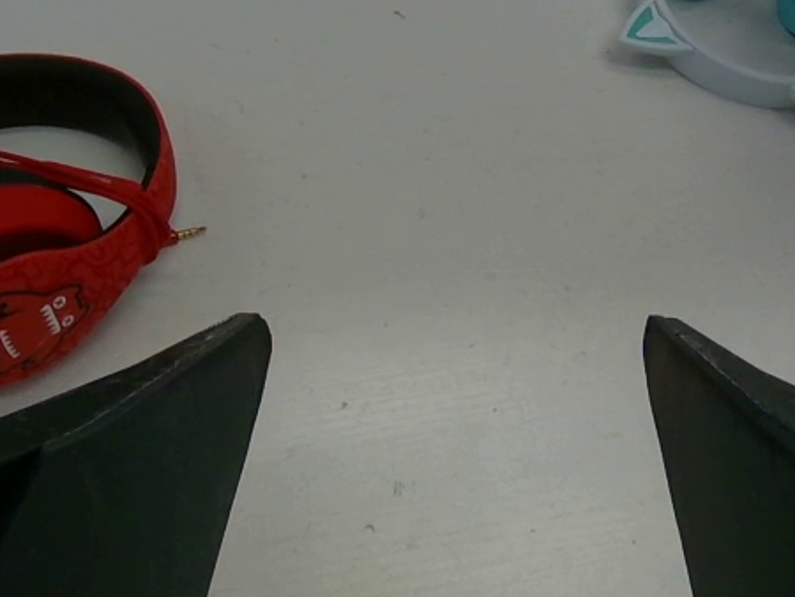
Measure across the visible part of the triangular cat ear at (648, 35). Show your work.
Physical span ≈ 3.7 cm
Edge pixels: (633, 16), (665, 56)
Apparent span = √((665 - 633)² + (56 - 16)²) = 51 px
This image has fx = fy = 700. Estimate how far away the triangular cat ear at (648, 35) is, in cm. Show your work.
Depth = focal length · physical span / apparent span = 700 · 3.7 / 51 = 50.8 cm
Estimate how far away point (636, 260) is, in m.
0.391
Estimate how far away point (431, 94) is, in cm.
44.4
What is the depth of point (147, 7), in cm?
44.8
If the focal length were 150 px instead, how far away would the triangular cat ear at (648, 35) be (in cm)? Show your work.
Depth = focal length · physical span / apparent span = 150 · 3.7 / 51 = 10.9 cm
